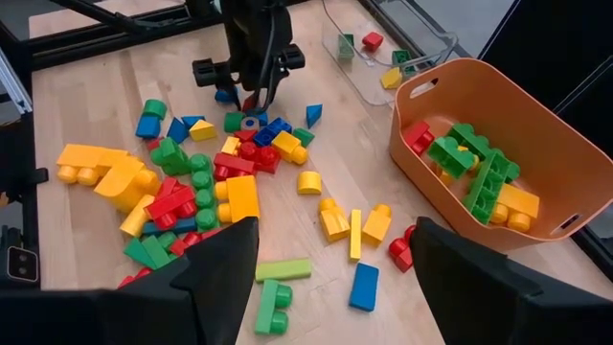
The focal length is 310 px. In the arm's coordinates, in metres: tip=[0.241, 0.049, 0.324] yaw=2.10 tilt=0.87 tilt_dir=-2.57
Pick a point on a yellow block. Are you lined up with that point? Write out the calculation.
Yellow block: pixel (379, 217)
Spot straight below the gripper: (328, 315)
Gap right in the picture ≈ 0.077 m
Gap up in the picture ≈ 0.129 m
Picture right, in the arm's axes = (cos(yaw), sin(yaw)) = (cos(2.10), sin(2.10)) = (-0.505, 0.863)
Picture up, in the arm's axes = (-sin(yaw), cos(yaw)) = (-0.863, -0.505)
Move = gap right * picture right + gap up * picture up = 0.077 * (-0.505, 0.863) + 0.129 * (-0.863, -0.505) = (-0.150, 0.001) m
New position = tip + move = (0.241, 0.049) + (-0.150, 0.001) = (0.091, 0.050) m
Distance to move = sqrt((-0.150)^2 + 0.001^2) = 0.150 m
Lined up (within 0.02 m)? 0.150 >= 0.02, so no
